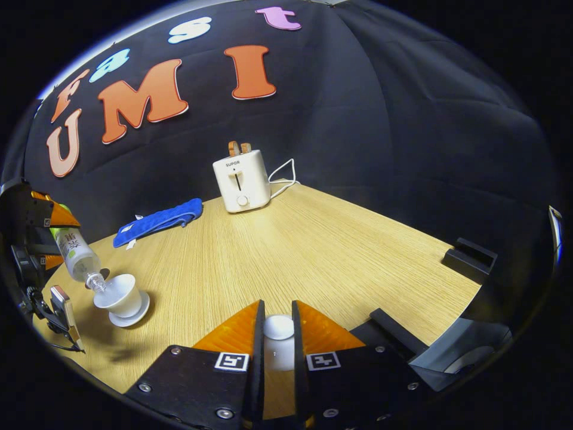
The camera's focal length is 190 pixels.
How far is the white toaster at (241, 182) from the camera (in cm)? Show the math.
Real size ≈ 14.6 cm
Edges: (219, 189), (266, 175)
Apparent size = sqrt((266 - 219)^2 + (189 - 175)^2) = 49 px
Depth = focal length * real size / apparent size = 190 * 14.6 / 49 = 56.6 cm
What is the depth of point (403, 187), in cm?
63.1
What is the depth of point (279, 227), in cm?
39.7
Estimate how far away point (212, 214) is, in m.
0.62
